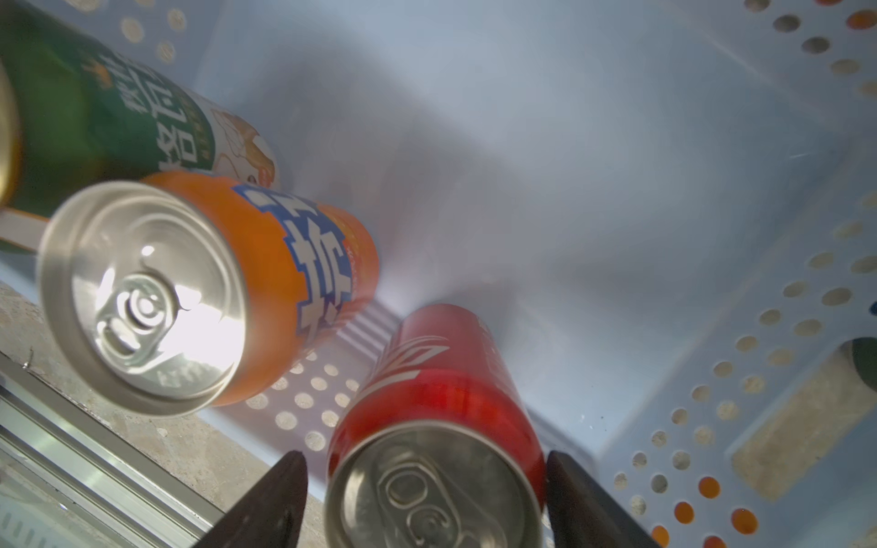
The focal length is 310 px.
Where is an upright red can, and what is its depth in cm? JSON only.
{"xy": [441, 393], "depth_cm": 8.0}
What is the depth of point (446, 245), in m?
0.177
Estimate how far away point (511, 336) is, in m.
0.181
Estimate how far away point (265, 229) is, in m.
0.084
